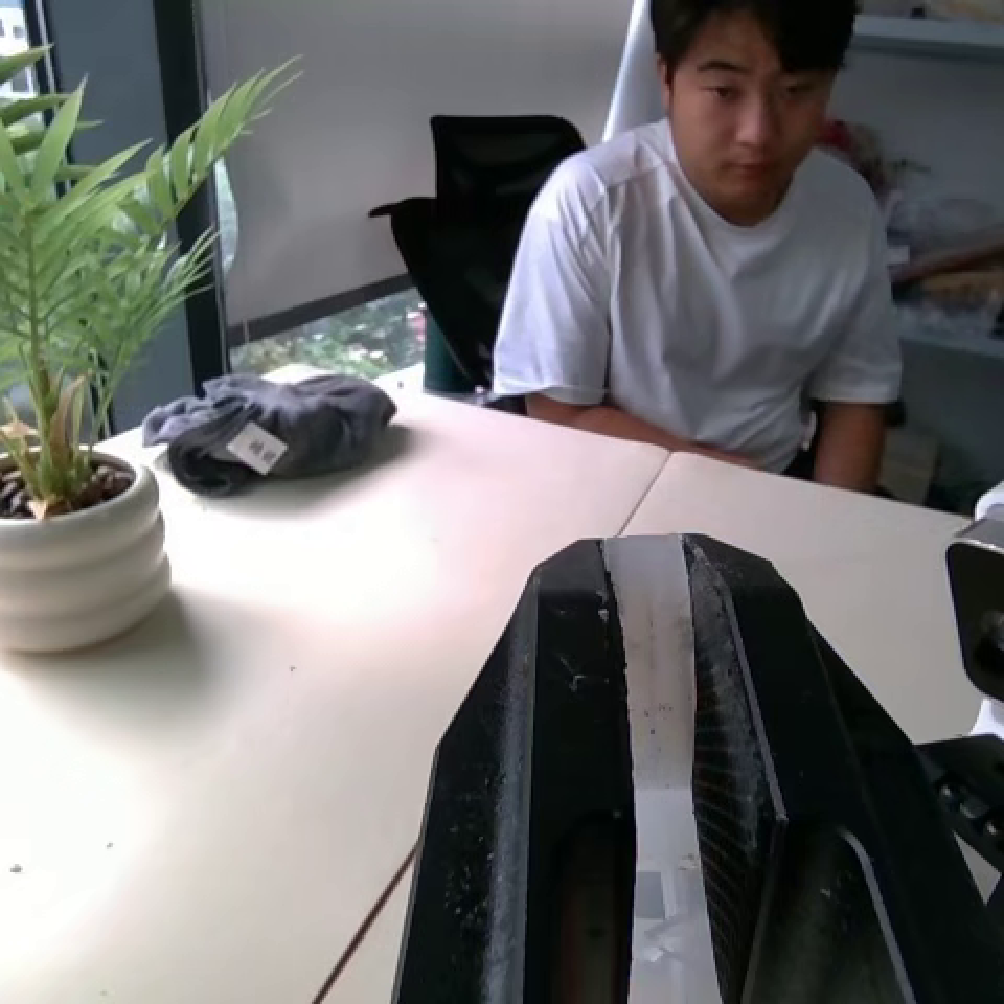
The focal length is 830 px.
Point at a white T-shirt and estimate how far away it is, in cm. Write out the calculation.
Location: (651, 308)
Edge pixels: (521, 246), (895, 335)
Size in the image = sqrt((895 - 521)^2 + (335 - 246)^2) = 384 px
Actual size: about 46.1 cm
Distance from the camera = focal length * actual size / size in the image = 830 * 46.1 / 384 = 99.6 cm
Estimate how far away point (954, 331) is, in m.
1.430
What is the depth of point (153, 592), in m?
0.417
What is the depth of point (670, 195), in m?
0.873
